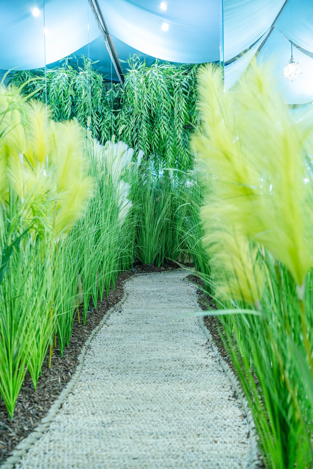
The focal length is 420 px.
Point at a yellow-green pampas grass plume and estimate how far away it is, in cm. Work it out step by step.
Pixel: (70, 173)
Edge pixels: (68, 121), (70, 227)
Apparent span = √((70 - 68)² + (227 - 121)²) = 106 px
Physical span ≈ 55.0 cm
Depth = focal length · physical span / apparent span = 420 · 55.0 / 106 = 217.9 cm
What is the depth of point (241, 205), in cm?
141.4
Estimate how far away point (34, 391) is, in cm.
204.9
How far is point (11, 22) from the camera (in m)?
2.596
